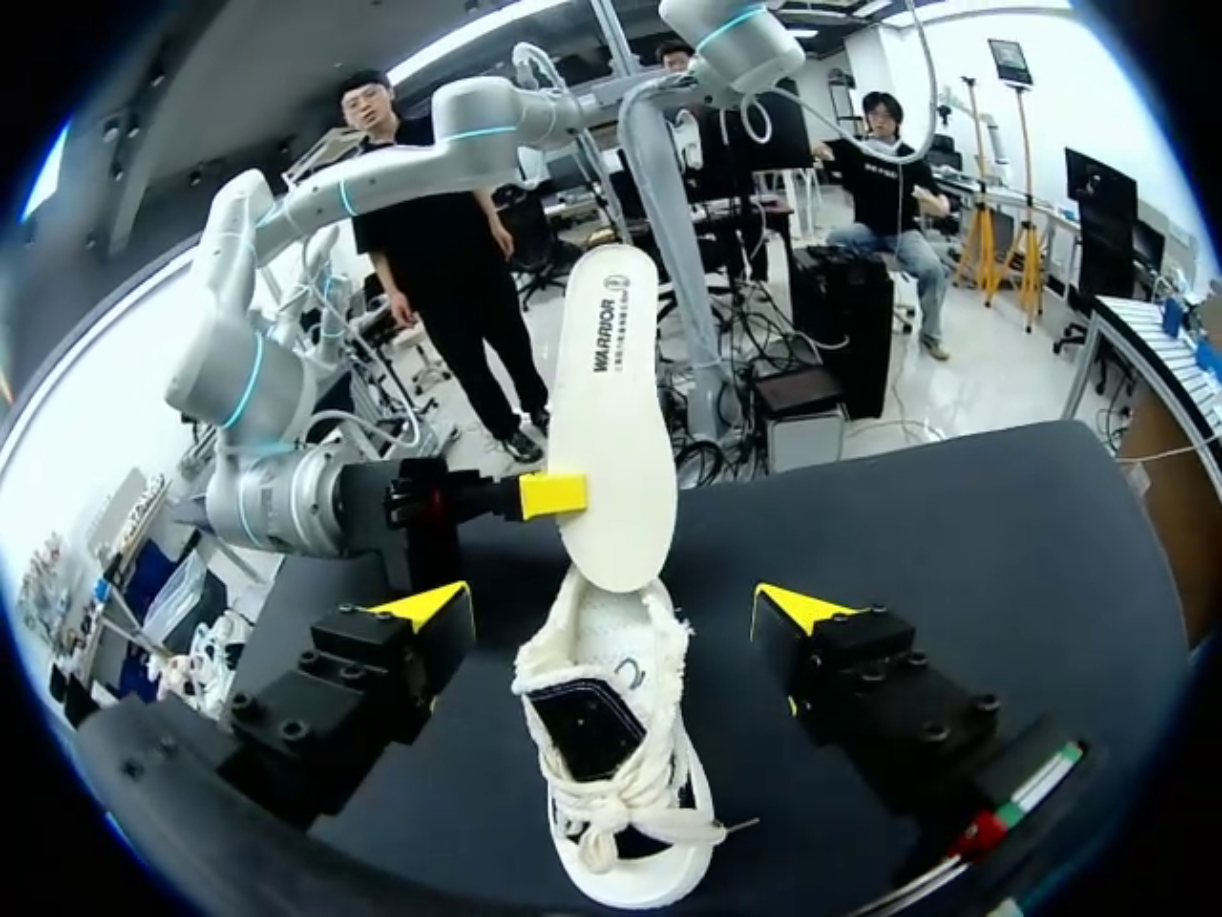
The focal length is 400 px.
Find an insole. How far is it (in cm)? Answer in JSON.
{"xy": [619, 409], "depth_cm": 24.8}
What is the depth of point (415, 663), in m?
0.071
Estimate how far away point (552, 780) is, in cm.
14.6
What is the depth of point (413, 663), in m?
0.070
